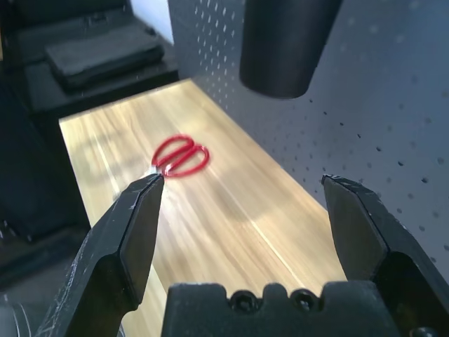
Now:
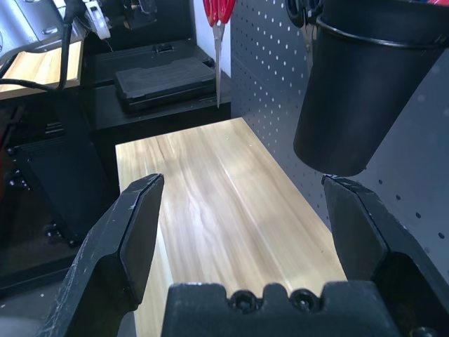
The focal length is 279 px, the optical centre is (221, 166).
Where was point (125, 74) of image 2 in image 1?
[57, 49]
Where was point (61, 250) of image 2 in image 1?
[18, 249]
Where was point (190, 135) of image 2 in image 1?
[139, 103]
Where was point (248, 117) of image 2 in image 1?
[197, 78]
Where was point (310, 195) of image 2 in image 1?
[265, 143]
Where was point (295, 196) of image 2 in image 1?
[251, 146]
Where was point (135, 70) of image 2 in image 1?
[68, 44]
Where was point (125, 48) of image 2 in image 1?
[52, 22]
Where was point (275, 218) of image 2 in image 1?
[235, 169]
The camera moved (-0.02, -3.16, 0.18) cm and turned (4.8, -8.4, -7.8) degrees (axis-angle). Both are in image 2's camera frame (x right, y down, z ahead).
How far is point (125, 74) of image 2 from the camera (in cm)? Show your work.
Match in image 1: (57, 49)
Lens distortion: small
Without the rotation = (57, 49) rotated by (-4.8, 8.4, 7.8) degrees = (126, 66)
Disparity in y = 66 - 74 = -8 px, too small to triangulate
Depth by eye: about 97.6 cm
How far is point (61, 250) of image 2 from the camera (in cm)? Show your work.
Match in image 1: (18, 249)
Lens distortion: small
Without the rotation = (18, 249) rotated by (-4.8, 8.4, 7.8) degrees = (61, 242)
Disparity in y = 242 - 250 = -8 px, too small to triangulate
Depth by eye: about 105.8 cm
